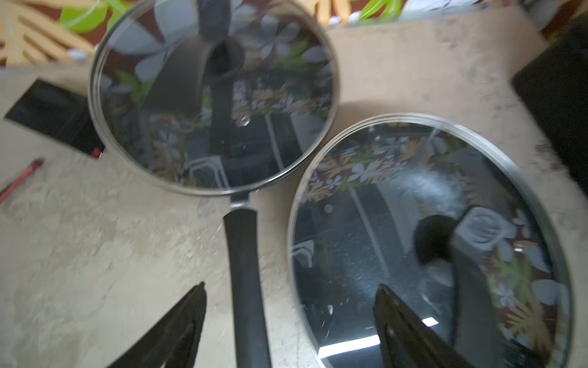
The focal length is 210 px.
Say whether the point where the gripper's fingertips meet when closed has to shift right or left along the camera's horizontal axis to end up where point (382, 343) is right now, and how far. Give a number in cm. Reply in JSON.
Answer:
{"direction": "right", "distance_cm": 3.8}

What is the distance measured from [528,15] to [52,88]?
94.2 centimetres

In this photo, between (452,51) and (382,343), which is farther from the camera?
(452,51)

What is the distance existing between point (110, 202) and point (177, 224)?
103 millimetres

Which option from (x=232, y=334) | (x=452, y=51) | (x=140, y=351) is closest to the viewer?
(x=140, y=351)

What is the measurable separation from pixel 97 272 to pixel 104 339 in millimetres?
76

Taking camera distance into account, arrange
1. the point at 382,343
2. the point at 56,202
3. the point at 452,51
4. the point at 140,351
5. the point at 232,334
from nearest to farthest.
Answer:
the point at 140,351, the point at 382,343, the point at 232,334, the point at 56,202, the point at 452,51

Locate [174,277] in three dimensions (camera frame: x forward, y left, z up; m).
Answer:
(0.274, 0.156, -0.121)

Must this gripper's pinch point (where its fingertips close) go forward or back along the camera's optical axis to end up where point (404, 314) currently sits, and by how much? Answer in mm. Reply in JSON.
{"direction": "back", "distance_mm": 18}

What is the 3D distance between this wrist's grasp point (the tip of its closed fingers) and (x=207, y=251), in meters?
0.227

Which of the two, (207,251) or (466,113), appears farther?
(466,113)

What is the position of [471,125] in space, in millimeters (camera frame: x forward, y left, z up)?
(377, -331, 95)

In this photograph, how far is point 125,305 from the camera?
262 mm

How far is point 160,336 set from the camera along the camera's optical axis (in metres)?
0.065

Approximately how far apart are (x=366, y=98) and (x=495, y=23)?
382 mm

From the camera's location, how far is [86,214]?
0.289 meters

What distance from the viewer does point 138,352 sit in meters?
0.060

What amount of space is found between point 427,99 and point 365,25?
8.08 inches

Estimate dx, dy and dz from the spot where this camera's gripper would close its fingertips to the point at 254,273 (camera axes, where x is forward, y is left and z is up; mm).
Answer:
(98, 36, -31)

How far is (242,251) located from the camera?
19.8 cm

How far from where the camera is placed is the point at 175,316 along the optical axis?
0.240 ft

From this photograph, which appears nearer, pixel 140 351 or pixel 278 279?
pixel 140 351

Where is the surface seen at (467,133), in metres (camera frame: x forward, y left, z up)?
(0.243, -0.208, 0.052)

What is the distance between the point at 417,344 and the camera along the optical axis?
0.218 ft

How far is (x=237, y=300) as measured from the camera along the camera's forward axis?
0.183 metres

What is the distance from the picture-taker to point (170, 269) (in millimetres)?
276

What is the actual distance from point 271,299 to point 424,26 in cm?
58.1
